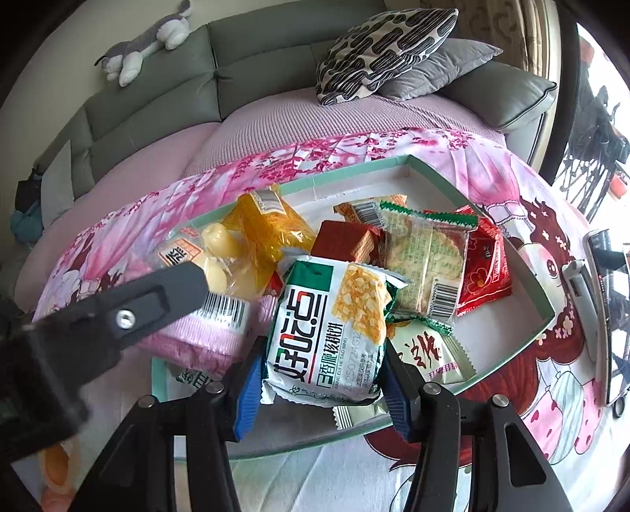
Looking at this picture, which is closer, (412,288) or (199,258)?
(412,288)

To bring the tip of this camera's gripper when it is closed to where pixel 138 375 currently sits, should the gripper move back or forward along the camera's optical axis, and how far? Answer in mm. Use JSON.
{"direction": "forward", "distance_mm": 40}

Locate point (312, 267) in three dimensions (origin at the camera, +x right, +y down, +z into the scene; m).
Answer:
(-0.003, -0.005, 0.109)

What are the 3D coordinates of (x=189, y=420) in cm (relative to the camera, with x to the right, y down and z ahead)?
(-4.0, 4.4, 5.8)

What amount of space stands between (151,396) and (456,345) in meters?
0.165

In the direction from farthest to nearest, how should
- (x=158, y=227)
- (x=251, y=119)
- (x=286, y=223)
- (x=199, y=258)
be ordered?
(x=251, y=119) → (x=158, y=227) → (x=286, y=223) → (x=199, y=258)

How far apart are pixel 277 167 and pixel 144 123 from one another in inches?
36.58

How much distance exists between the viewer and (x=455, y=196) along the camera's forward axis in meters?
0.202

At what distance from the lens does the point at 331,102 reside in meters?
0.444

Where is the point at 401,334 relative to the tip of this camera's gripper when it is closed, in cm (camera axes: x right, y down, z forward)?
(4.9, -0.2, 1.0)

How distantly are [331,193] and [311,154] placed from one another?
11.9 cm

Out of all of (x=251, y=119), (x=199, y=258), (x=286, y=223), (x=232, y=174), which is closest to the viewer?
(x=199, y=258)

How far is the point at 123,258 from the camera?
27.8 cm

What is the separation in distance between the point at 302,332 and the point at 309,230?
113mm

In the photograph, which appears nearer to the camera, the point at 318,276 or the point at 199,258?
the point at 318,276

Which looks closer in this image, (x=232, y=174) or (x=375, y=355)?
(x=375, y=355)

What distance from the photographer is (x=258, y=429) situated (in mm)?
136

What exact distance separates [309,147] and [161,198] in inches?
10.87

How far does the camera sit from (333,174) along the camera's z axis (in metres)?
0.247

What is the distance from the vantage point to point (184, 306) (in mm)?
76

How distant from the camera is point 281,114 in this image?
0.469m

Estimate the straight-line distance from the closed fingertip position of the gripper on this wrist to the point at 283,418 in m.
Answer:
0.062

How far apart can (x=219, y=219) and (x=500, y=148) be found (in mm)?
471

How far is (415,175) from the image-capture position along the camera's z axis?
0.250 meters

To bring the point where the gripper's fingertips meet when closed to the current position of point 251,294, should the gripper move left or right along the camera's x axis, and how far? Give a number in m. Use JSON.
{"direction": "left", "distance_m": 0.054}

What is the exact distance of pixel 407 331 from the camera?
0.139 meters

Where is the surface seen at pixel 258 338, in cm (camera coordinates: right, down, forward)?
(-2.8, 2.8, 10.7)
